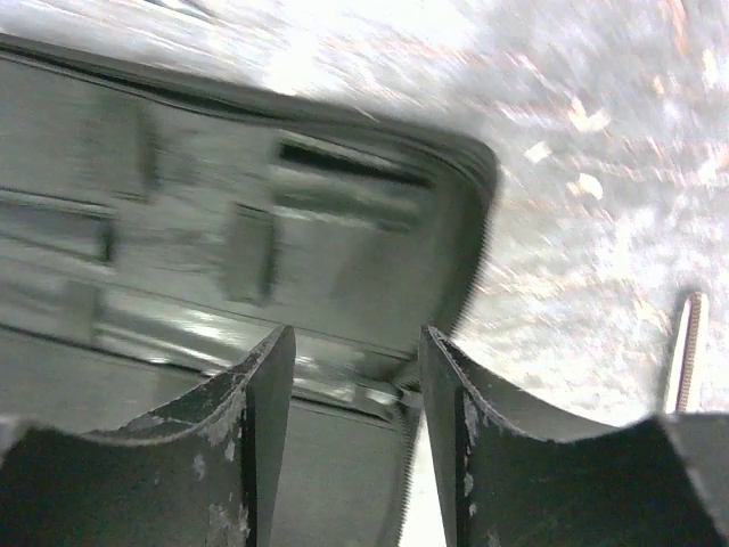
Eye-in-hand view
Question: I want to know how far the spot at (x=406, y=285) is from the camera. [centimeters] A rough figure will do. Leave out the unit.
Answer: 18

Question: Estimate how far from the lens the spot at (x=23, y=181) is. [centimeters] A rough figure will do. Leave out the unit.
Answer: 19

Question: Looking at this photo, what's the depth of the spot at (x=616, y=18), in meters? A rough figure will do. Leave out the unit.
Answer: 0.14

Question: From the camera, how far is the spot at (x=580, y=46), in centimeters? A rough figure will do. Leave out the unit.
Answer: 15

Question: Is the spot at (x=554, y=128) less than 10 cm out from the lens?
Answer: No.

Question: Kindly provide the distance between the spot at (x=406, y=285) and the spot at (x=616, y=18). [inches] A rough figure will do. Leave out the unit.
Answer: 5

